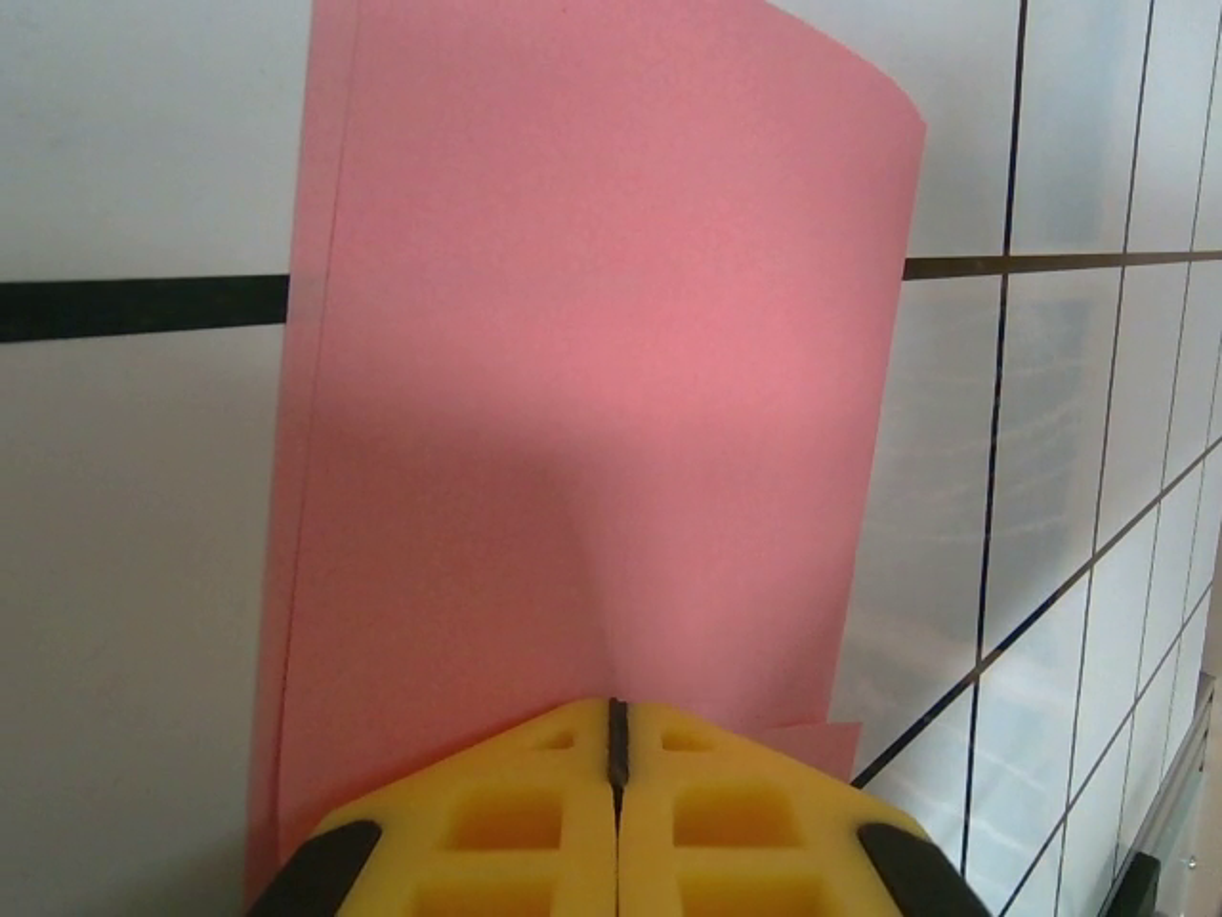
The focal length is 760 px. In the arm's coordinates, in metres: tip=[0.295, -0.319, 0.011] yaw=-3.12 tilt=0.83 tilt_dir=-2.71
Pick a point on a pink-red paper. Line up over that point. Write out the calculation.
Pink-red paper: pixel (600, 239)
Going straight down, the gripper lands at: (600, 728)
Error right in the image ≈ -0.001 m
Error up in the image ≈ 0.060 m
Image right, in the arm's axes = (cos(yaw), sin(yaw)) = (cos(-3.12), sin(-3.12)) = (-1.000, -0.022)
Image up, in the arm's axes = (-sin(yaw), cos(yaw)) = (0.022, -1.000)
Move = error right · image right + error up · image up = -0.001 · (-1.000, -0.022) + 0.060 · (0.022, -1.000) = (0.002, -0.060) m
Target = tip + move = (0.295, -0.319) + (0.002, -0.060) = (0.297, -0.379) m
Length of the move = √(0.002² + (-0.060)²) = 0.060 m
Lined up already (within 0.02 m)? 0.060 ≥ 0.02, so no
